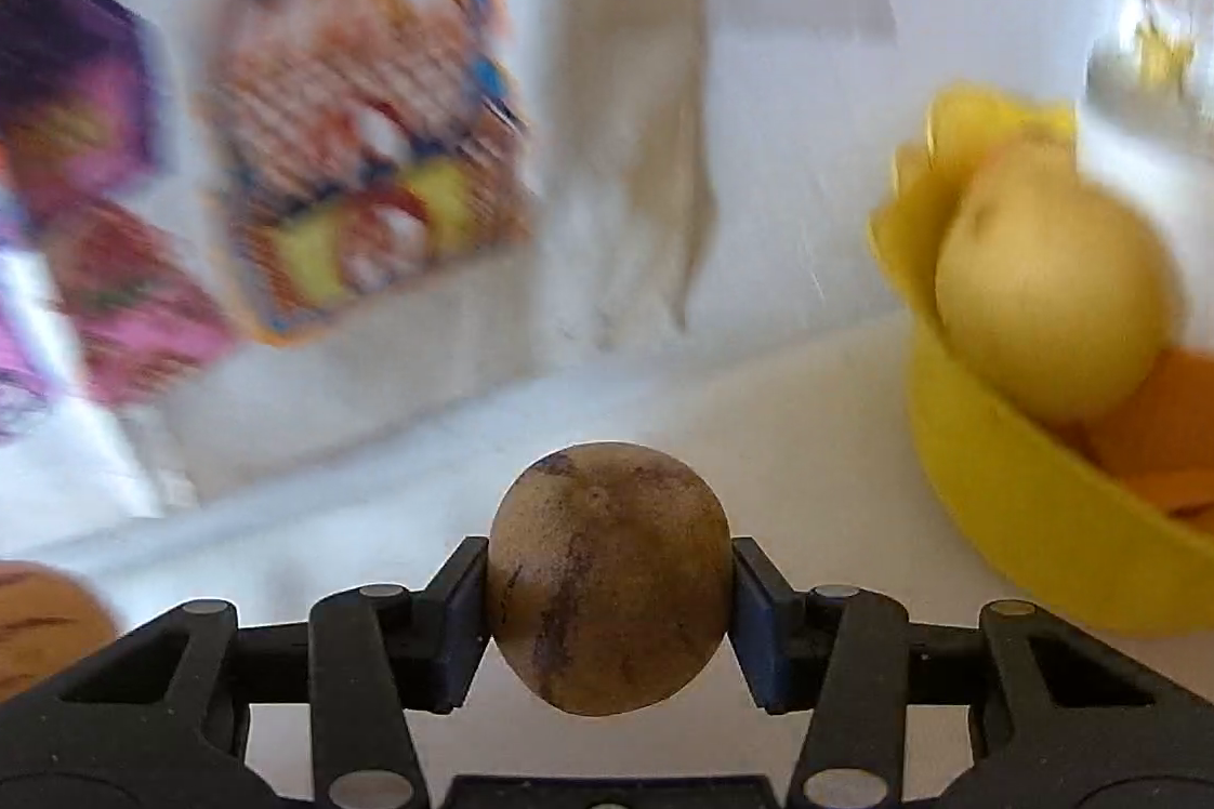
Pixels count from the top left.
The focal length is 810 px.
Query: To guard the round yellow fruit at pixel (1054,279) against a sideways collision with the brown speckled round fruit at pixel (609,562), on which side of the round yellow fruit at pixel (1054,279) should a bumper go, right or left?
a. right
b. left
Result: b
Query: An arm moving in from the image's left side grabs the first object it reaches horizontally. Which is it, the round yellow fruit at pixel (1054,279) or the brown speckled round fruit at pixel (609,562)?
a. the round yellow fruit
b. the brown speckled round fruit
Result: b
